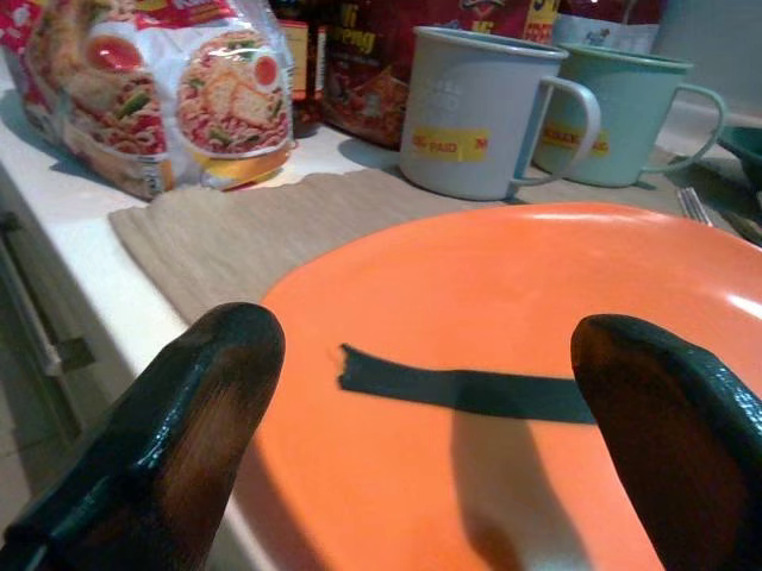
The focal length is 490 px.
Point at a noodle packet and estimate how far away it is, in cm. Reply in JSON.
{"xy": [168, 88], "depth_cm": 20.2}
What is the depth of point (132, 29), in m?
0.192
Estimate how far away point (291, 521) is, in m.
0.094
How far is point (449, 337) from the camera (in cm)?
15.5
